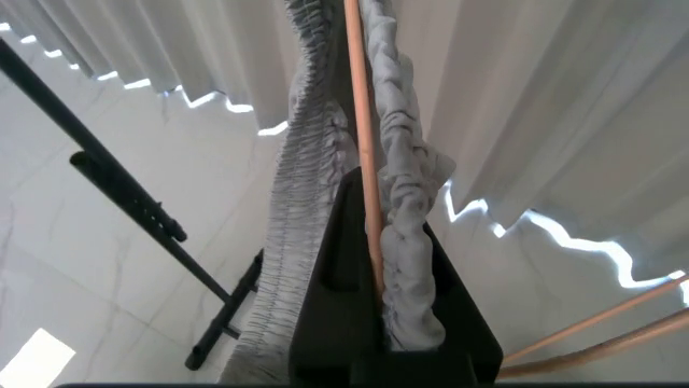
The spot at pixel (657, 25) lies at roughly 0.6 metres from the camera.
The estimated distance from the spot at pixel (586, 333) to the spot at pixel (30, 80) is 1.4 metres.
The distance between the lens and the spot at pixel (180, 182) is 1.3 metres.
